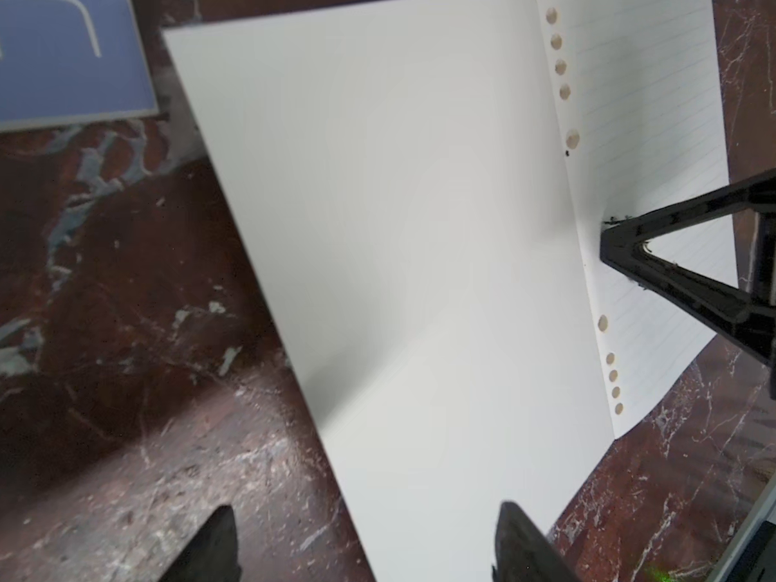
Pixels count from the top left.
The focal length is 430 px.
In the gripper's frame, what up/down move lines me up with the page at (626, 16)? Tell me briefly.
It's 0.099 m up in the gripper's frame.
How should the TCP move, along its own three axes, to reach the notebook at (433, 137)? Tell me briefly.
It's 0.024 m right, 0.060 m up and 0.096 m forward.
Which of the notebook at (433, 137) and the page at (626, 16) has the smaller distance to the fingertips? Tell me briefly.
My pick is the notebook.
